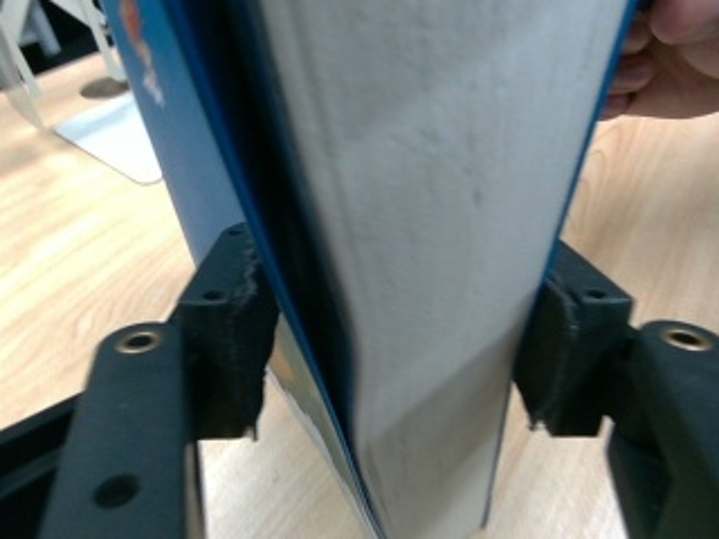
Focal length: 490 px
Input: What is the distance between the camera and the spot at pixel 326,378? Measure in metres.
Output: Approximately 0.085 metres
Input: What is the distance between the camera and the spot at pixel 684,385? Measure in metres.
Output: Approximately 0.064 metres
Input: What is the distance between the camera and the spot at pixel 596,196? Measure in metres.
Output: Approximately 0.292 metres
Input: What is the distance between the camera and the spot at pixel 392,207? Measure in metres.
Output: Approximately 0.062 metres
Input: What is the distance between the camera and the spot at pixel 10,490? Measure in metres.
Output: Approximately 0.061 metres
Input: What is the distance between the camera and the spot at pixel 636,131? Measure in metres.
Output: Approximately 0.342 metres
